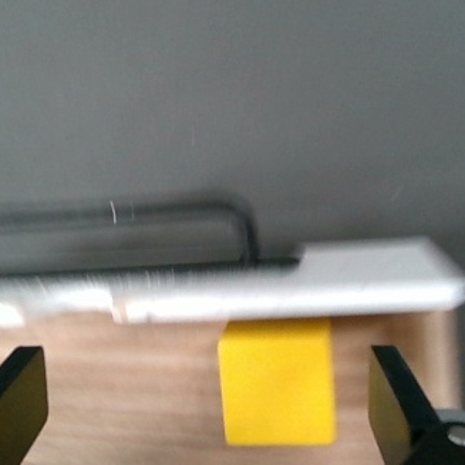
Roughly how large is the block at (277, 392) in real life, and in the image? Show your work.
True span ≈ 6.0 cm
Edge pixels: (273, 322), (280, 445)
Span in the image = √((280 − 273)² + (445 − 322)²) = 123 px
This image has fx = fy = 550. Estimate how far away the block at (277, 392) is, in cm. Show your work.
Distance = focal length × true span / span in the image = 550 × 6.0 / 123 = 26.8 cm
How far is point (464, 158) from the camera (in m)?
0.386
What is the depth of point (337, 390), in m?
0.310
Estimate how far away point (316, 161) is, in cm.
39.8
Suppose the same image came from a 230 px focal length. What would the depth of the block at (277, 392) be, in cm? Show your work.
Distance = focal length × true span / span in the image = 230 × 6.0 / 123 = 11.2 cm
